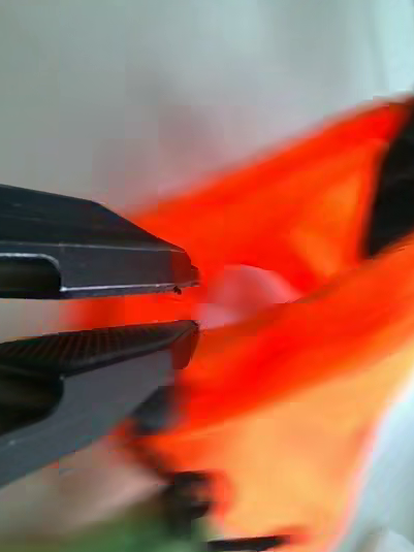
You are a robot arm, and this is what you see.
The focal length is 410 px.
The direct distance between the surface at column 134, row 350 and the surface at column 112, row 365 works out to 7 mm.
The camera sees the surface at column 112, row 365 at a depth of 63 mm.
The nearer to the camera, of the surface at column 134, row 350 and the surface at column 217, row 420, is the surface at column 134, row 350.
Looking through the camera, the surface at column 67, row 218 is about 61 mm away.
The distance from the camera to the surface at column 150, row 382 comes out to 72 mm.
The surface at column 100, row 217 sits 67 mm from the camera.
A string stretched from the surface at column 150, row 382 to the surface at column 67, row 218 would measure 31 mm.
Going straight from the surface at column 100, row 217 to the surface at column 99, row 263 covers 9 mm.
